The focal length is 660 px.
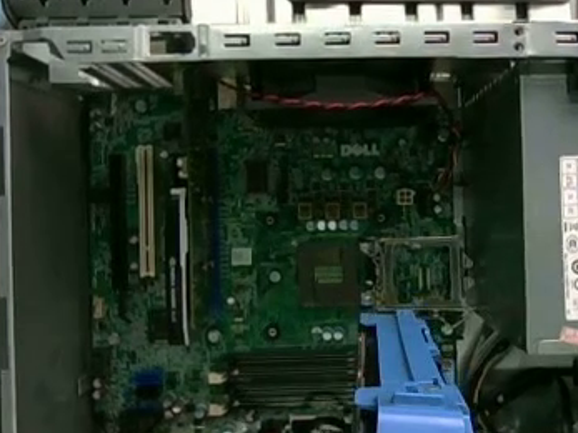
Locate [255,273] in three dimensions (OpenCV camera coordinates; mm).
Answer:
(-21, 38, 450)

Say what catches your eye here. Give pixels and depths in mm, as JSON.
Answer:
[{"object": "motherboard", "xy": [287, 238], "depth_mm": 448}]

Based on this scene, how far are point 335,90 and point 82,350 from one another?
256mm

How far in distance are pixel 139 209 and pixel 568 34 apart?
11.45 inches

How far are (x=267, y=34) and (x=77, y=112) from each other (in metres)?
0.201

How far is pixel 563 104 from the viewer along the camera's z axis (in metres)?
0.295

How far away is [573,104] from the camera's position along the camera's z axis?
29.5 cm

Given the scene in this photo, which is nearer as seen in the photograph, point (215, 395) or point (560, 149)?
point (560, 149)

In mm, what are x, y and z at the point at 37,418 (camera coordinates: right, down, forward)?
(-124, 101, 348)

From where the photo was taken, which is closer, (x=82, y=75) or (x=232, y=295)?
(x=82, y=75)

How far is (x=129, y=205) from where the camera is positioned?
45.2cm

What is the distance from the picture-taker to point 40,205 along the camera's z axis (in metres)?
0.363

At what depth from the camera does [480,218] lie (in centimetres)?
39.2

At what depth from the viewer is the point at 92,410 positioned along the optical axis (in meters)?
0.456

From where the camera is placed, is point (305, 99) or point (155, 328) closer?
point (305, 99)

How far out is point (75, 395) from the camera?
43.7cm

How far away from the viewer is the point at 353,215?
0.440m

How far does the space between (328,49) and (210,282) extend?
20.8 cm
